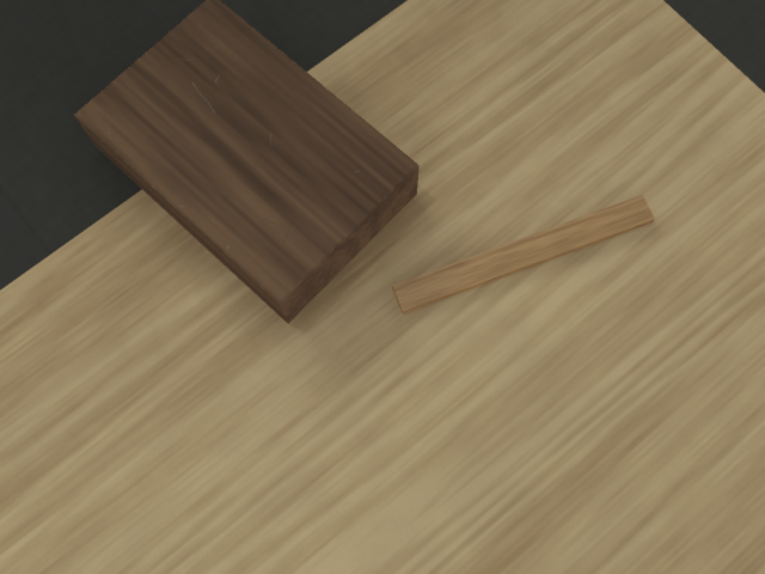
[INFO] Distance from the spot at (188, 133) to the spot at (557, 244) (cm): 16
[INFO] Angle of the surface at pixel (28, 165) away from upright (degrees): 90
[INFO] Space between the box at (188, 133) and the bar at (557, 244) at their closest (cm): 2
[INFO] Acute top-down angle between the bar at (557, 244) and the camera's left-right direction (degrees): 21
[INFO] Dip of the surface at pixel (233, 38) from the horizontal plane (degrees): 0
